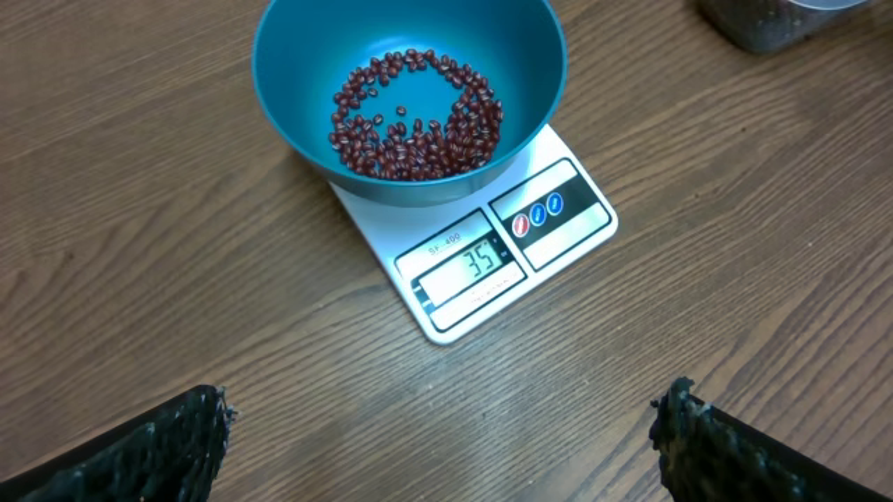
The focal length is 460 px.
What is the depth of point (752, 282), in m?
0.311
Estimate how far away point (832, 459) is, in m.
0.274
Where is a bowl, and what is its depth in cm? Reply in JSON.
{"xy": [321, 39], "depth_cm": 28.3}
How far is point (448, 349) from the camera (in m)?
0.290
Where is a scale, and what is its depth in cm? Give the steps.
Position in the image: (472, 250)
Opposite edges: (385, 269), (570, 152)
Span in the image = sqrt((570 - 385)^2 + (269 - 152)^2) = 219 px
Physical span ≈ 15.1 cm
Depth = focal length * physical span / span in the image = 460 * 15.1 / 219 = 31.7 cm
